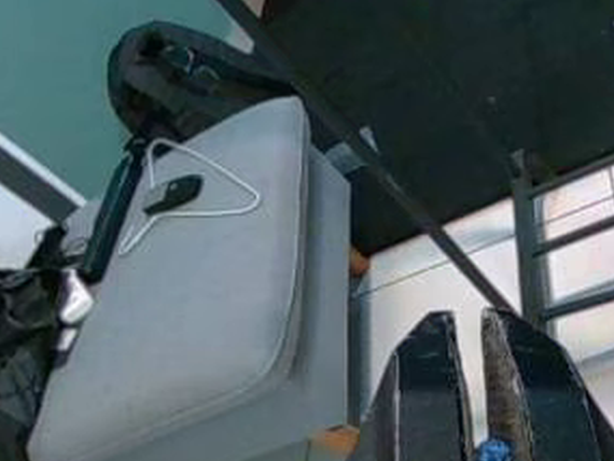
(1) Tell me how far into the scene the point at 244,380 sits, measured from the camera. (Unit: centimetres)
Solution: 99.6 cm
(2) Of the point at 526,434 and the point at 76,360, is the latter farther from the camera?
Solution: Yes
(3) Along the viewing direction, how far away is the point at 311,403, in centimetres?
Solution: 107.1 cm
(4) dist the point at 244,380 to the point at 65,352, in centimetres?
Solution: 33.6 cm
